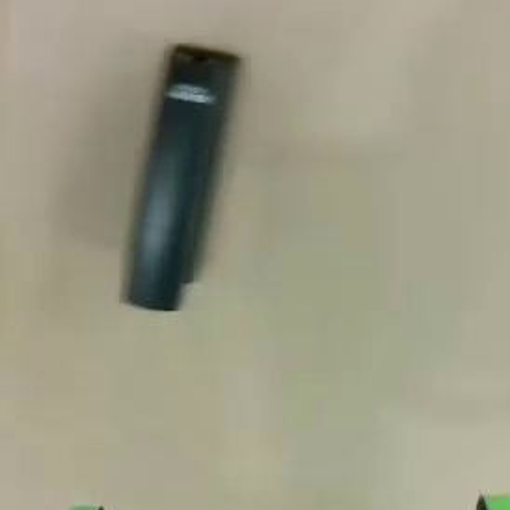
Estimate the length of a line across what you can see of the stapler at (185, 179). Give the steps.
Physical span ≈ 3.2 cm
Edges: (143, 171), (216, 186)
Span in pixels = √((216 - 143)² + (186 - 171)²) = 75 px
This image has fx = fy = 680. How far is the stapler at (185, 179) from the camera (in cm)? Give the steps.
Distance from the camera = focal length · physical span / span in pixels = 680 · 3.2 / 75 = 29.0 cm
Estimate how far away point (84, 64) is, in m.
0.29
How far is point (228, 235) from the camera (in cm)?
33.8
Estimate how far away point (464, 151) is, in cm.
31.4
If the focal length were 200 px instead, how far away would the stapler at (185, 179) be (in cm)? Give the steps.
Distance from the camera = focal length · physical span / span in pixels = 200 · 3.2 / 75 = 8.5 cm
